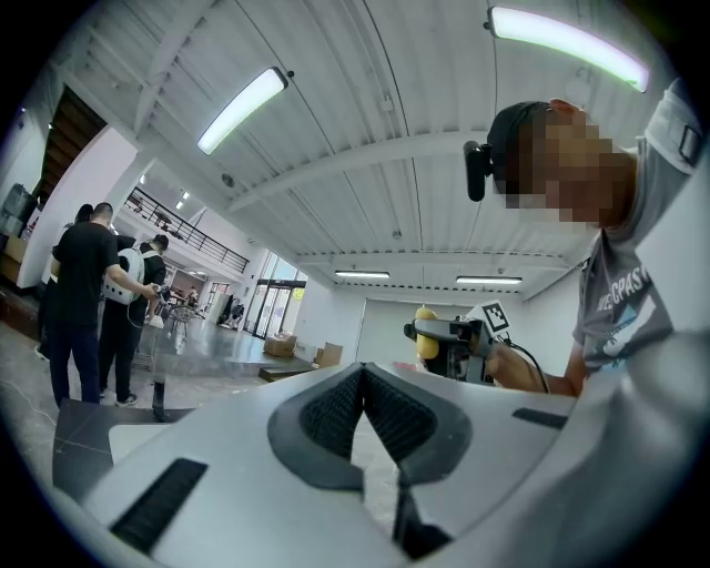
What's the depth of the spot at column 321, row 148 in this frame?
1370 mm
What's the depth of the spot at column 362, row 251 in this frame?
3211 mm
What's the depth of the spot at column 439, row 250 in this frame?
2602 mm
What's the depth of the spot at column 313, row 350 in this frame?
4864 mm
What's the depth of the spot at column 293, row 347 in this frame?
4927 mm
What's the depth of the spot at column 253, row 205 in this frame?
2367 mm
